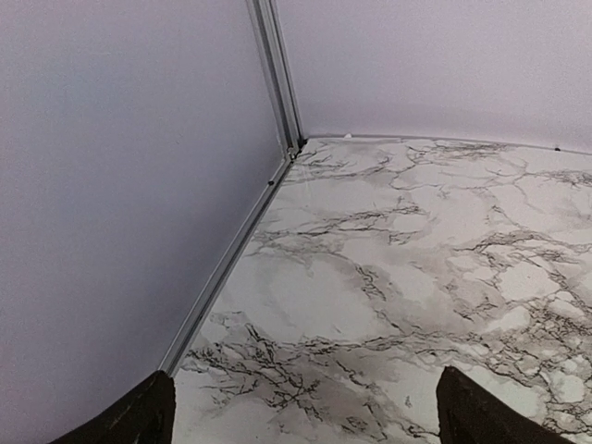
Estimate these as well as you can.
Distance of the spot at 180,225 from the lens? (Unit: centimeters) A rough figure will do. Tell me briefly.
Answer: The spot at 180,225 is at a depth of 30 cm.
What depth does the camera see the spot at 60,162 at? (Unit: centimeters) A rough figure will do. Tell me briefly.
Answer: The depth of the spot at 60,162 is 17 cm.
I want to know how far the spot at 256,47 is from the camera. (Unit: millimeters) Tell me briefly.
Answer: In camera coordinates, the spot at 256,47 has a depth of 408 mm.
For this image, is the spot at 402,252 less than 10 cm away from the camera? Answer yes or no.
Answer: no
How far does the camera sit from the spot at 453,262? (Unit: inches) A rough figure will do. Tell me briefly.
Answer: The distance between the lens and the spot at 453,262 is 10 in.
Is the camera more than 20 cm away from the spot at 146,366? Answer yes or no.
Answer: yes
